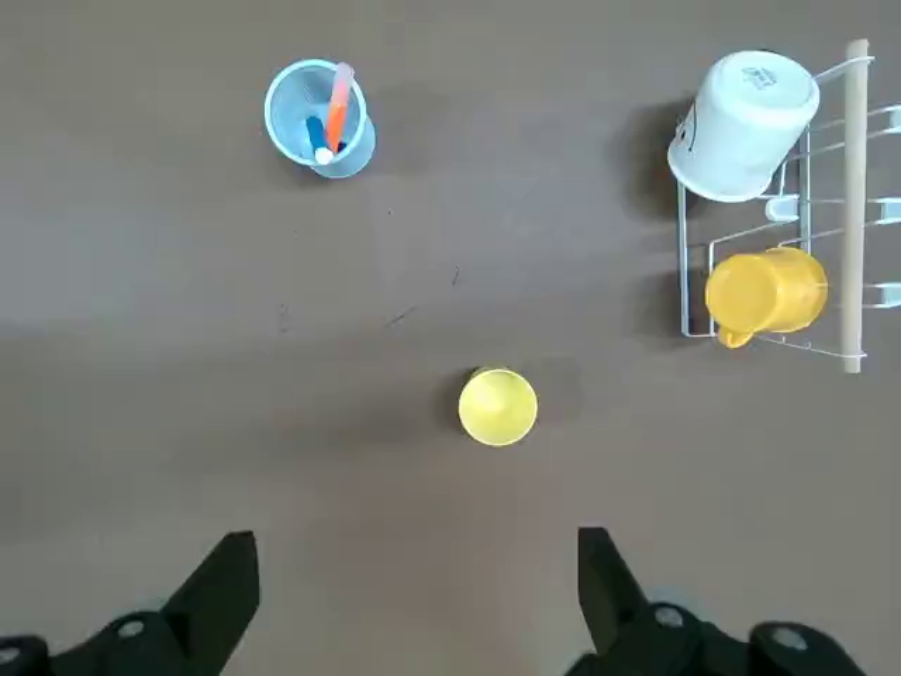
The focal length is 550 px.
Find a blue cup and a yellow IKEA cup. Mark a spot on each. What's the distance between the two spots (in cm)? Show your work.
Blue cup: at (299, 95), depth ≈ 50.9 cm
Yellow IKEA cup: at (499, 402), depth ≈ 54.0 cm
Offset across the image ≈ 34.8 cm
Depth offset = 54.0 − 50.9 = 3.1 cm
Total distance = √(offset across the image² + depth offset²) = √(34.8² + 3.1²) = 34.9 cm
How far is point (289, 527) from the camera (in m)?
0.643
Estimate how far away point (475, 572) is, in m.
0.648
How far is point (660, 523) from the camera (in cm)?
63.3
